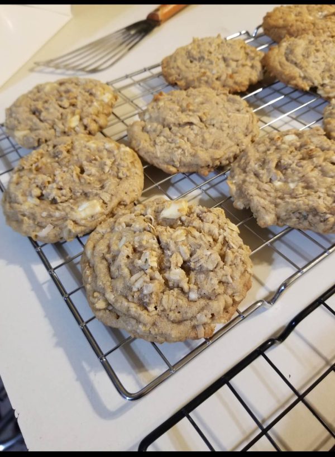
* **the metal spatula distance from viewpoint:** 478 mm
* **point [228, 47] distance from viewpoint:** 413 mm
* **point [58, 49] distance from viewpoint:** 482 mm
